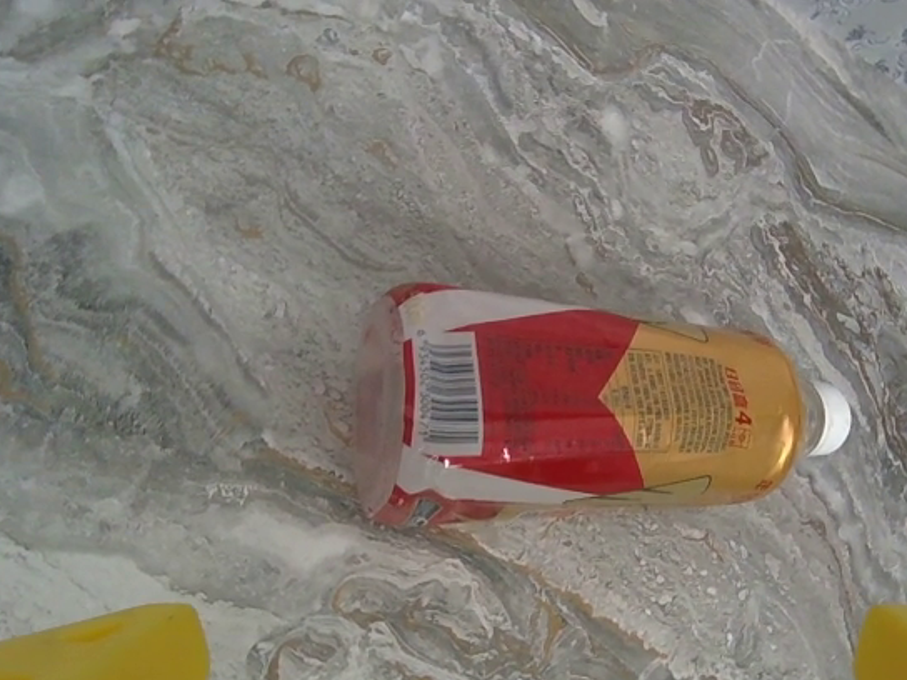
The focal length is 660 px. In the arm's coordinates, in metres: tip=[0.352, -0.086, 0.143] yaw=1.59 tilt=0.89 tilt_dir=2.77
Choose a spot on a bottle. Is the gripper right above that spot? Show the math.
Bottle: pixel (502, 404)
Where the gripper would land: (356, 639)
Error right in the picture: about 0.019 m
Error up in the picture: about 0.058 m
Picture right, in the arm's axes = (cos(yaw), sin(yaw)) = (cos(1.59), sin(1.59)) = (-0.019, 1.000)
Picture up, in the arm's axes = (-sin(yaw), cos(yaw)) = (-1.000, -0.019)
Move = error right * picture right + error up * picture up = 0.019 * (-0.019, 1.000) + 0.058 * (-1.000, -0.019) = (-0.058, 0.018) m
Target = tip + move = (0.352, -0.086) + (-0.058, 0.018) = (0.294, -0.068) m
Distance to move = sqrt((-0.058)^2 + 0.018^2) = 0.061 m
Lined up (within 0.02 m)? 0.061 >= 0.02, so no
